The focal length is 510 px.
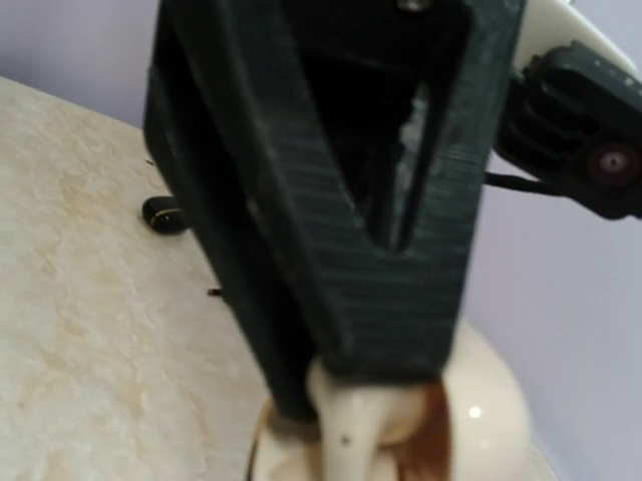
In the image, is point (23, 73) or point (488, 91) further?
point (23, 73)

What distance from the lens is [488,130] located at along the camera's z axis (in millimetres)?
73

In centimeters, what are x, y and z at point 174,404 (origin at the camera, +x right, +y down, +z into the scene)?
(-10.3, 11.9, 35.5)

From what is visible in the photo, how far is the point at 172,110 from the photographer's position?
0.09 m

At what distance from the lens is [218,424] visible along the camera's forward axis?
14.29 inches

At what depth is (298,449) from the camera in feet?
0.24

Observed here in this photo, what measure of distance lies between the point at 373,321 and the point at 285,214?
0.02 metres

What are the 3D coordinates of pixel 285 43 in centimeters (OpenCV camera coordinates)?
(-0.4, -2.5, 6.3)

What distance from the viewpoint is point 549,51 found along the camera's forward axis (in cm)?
11.8

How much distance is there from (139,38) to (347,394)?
0.70 m

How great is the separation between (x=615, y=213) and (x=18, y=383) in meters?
0.33

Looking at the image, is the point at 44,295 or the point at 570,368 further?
the point at 570,368

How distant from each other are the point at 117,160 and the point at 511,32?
22.15 inches

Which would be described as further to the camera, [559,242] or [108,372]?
[559,242]

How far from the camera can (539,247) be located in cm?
73.5

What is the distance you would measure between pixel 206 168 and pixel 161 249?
0.43 meters

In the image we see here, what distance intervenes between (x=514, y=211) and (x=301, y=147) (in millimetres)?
796

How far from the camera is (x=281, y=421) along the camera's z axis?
7.7 centimetres

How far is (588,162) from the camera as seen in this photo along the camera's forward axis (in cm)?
12.8

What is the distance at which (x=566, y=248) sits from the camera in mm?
699

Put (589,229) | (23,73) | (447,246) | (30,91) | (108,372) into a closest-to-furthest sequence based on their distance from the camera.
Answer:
1. (447,246)
2. (108,372)
3. (30,91)
4. (23,73)
5. (589,229)

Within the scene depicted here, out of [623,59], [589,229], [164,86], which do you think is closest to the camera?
[164,86]

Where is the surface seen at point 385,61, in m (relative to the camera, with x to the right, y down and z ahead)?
(0.013, -0.032, 0.089)
